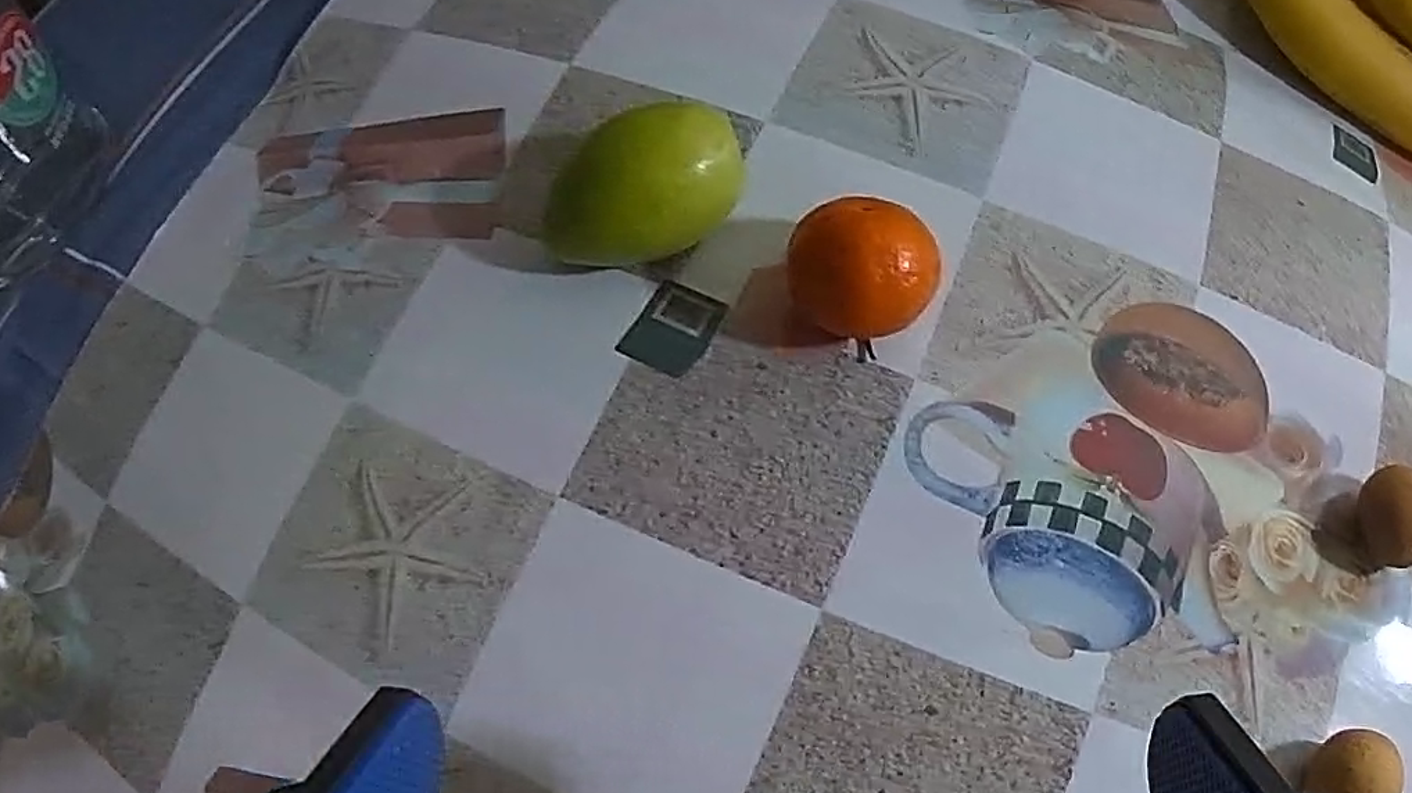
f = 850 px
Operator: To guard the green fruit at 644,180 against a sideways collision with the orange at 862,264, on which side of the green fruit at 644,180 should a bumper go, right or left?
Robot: right
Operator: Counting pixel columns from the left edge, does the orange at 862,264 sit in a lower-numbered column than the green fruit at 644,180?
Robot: no
